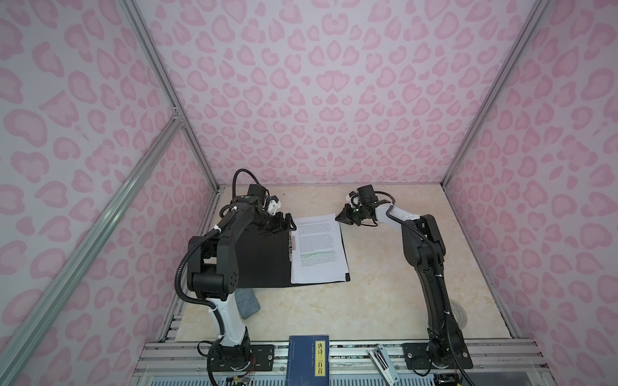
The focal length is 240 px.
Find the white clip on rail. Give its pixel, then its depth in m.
(379, 353), 0.737 m
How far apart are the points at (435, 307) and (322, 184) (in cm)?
77.4
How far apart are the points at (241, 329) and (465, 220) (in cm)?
105.4
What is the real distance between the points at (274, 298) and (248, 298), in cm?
9.1
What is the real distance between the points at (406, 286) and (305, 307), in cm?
38.0
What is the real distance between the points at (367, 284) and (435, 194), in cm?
61.8
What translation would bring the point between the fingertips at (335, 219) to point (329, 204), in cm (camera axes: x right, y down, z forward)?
-2.6, -6.8, 8.7
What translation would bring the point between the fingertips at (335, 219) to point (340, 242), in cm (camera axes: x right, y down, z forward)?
1.3, 9.4, -6.6
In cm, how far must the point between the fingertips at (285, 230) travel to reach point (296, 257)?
11.9
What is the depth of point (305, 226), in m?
1.064
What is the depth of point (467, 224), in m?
1.118
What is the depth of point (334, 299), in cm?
86.8
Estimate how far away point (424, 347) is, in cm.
76.5
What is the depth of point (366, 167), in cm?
118.8
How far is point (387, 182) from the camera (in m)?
1.266
